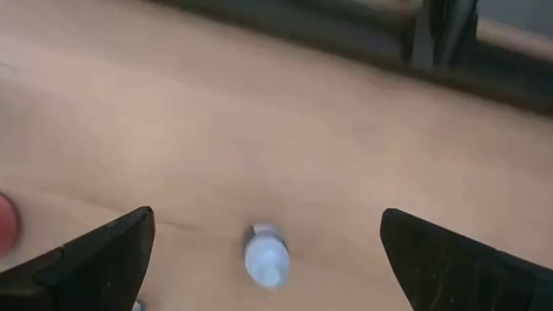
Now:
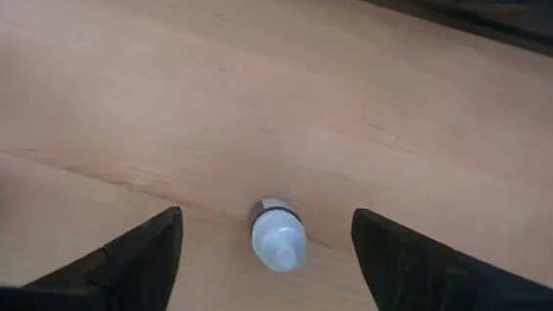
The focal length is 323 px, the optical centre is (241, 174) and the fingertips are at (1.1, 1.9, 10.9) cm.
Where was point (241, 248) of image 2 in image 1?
[236, 268]
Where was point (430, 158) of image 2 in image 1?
[395, 186]
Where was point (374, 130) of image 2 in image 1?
[347, 164]
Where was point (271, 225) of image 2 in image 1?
[260, 247]
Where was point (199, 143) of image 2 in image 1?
[197, 176]
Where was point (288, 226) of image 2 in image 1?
[274, 248]
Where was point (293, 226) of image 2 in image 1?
[278, 248]
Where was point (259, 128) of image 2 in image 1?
[248, 162]
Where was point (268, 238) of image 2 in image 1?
[257, 260]
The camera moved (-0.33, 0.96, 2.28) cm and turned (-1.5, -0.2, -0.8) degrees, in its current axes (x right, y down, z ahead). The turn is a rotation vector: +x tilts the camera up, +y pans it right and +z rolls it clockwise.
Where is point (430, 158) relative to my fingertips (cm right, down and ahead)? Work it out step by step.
Same point in image 1: (395, 186)
Lens distortion: small
Corrected for the turn = (395, 186) rotated by (1.5, 0.2, 0.8) degrees = (396, 180)
Parallax in x = 396 - 430 = -34 px
Pixels from centre = 396 - 241 = 155 px
Depth = (focal length * move right - pixels from centre * move ahead) / parallax = (323 * (-0.33) - 155 * 2.28) / (-34) = (-106.59 - 353.4) / (-34) = -459.99 / (-34) = 13.5 cm
Right of the camera = (x - centre x) * depth / focal length = (430 - 241) * 13.5 / 323 = 7.9 cm
Down from the camera = (y - centre y) * depth / focal length = (158 - 174) * 13.5 / 323 = -0.7 cm
Offset = (right, down, depth) - fingertips = (7.9, -0.7, 13.5) - (1.1, 1.9, 10.9) = (6.8, -2.6, 2.6) cm
Between the fingers? no
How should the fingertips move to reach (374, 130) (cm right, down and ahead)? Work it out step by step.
Same point in image 1: (347, 164)
Lens distortion: small
Corrected for the turn = (347, 164) rotated by (1.5, 0.2, 0.8) degrees = (349, 157)
Parallax in y = 157 - 130 = 27 px
Pixels from centre = 157 - 174 = -17 px
Depth = (focal length * move down - pixels from centre * move ahead) / parallax = (323 * 0.96 - (-17) * 2.28) / 27 = (310.08 - (-38.76)) / 27 = 348.84 / 27 = 12.9 cm
Right of the camera = (x - centre x) * depth / focal length = (374 - 241) * 12.9 / 323 = 5.3 cm
Down from the camera = (y - centre y) * depth / focal length = (130 - 174) * 12.9 / 323 = -1.8 cm
Offset = (right, down, depth) - fingertips = (5.3, -1.8, 12.9) - (1.1, 1.9, 10.9) = (4.2, -3.7, 2.0) cm
Between the fingers? no
